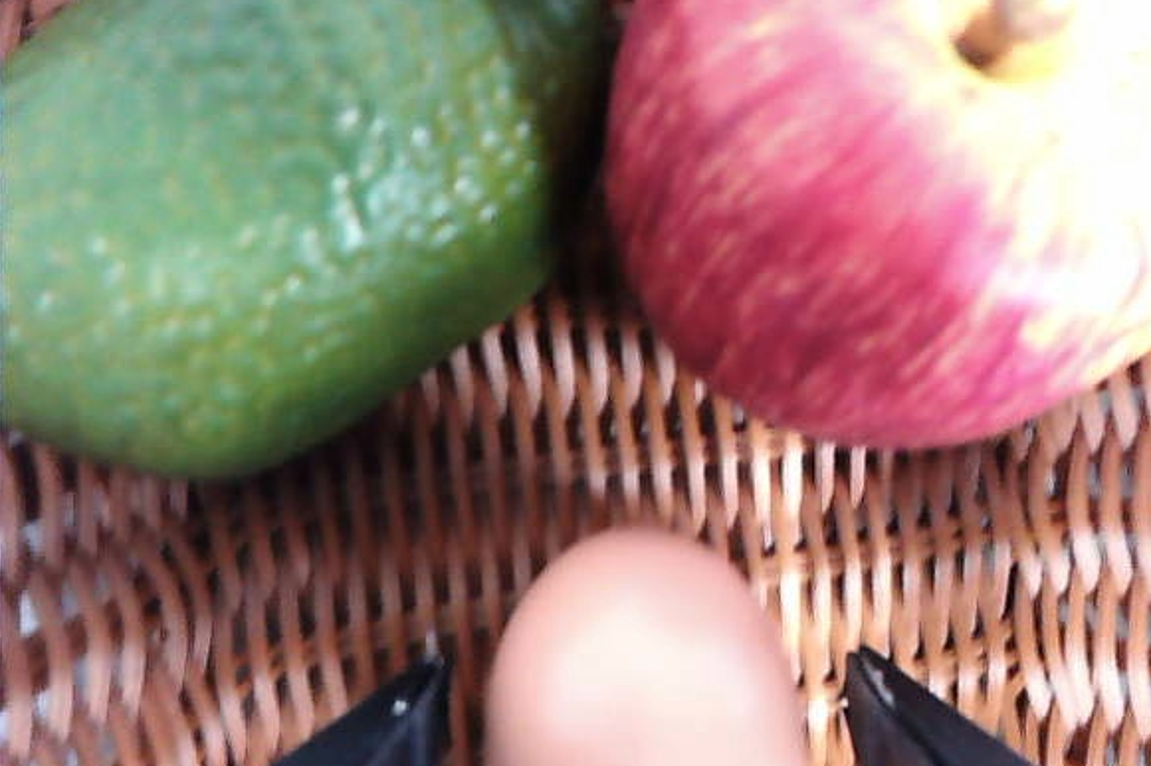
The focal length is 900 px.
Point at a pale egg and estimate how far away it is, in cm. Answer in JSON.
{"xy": [642, 741], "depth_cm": 10.7}
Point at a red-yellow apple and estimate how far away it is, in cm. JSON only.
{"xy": [930, 187], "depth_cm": 7.2}
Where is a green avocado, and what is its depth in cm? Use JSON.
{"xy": [258, 208], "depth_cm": 8.5}
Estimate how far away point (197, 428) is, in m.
0.10
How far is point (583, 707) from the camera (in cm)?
10.8
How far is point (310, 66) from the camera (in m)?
0.08
